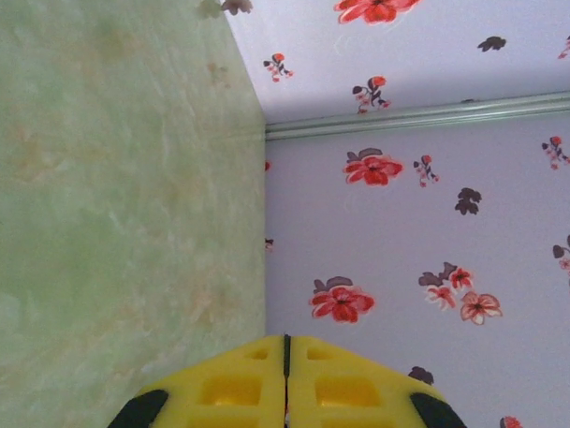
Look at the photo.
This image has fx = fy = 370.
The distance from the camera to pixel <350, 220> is 730 millimeters.
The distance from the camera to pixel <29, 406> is 162 millimeters.
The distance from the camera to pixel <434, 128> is 757 millimeters.
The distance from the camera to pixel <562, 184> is 687 millimeters.
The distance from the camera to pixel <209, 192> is 411 millimeters.
